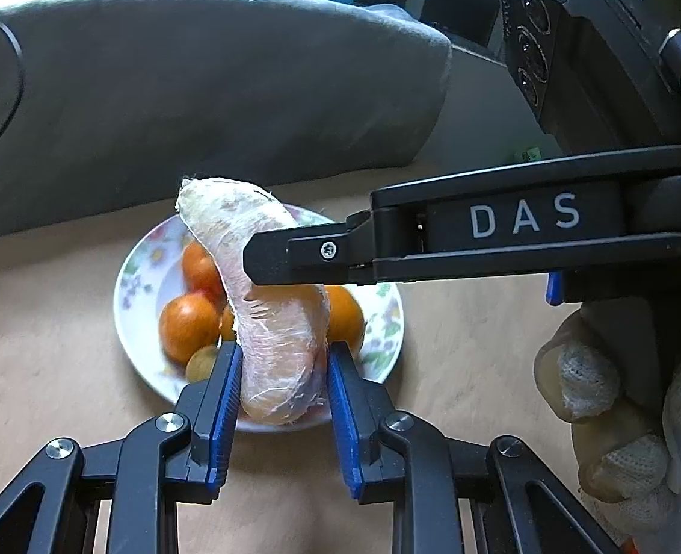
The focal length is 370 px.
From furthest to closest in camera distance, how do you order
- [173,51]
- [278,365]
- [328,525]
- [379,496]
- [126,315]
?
1. [173,51]
2. [126,315]
3. [328,525]
4. [278,365]
5. [379,496]

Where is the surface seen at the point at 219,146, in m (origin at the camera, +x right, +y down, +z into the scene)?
(-0.104, -0.115, 0.299)

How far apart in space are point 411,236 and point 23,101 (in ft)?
0.878

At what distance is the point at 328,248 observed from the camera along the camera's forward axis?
105 mm

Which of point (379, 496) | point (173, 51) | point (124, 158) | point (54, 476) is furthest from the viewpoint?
point (124, 158)

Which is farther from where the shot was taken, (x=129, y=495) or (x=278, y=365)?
(x=278, y=365)

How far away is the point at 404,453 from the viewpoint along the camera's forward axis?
0.079 metres

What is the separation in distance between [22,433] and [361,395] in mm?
183

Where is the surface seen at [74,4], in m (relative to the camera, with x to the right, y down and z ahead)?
(-0.164, -0.177, 0.142)

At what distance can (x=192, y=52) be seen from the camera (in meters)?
0.222

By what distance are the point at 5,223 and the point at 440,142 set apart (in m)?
0.523

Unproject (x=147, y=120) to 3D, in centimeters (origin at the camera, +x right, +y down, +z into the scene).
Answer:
(-14.6, -12.1, 24.0)

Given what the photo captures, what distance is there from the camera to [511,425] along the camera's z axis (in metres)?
0.225

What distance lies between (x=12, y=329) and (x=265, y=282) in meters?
0.189

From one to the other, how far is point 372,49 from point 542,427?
1.179 feet

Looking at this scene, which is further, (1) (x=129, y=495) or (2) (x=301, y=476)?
(2) (x=301, y=476)

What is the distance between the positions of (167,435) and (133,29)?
0.254 metres

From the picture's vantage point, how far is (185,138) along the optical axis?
0.273 meters

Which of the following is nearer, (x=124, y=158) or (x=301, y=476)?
(x=301, y=476)

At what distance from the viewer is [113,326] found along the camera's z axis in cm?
20.1

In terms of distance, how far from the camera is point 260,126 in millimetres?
308

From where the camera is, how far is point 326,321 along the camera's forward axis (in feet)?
0.457

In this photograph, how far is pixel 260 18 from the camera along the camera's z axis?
9.16 inches
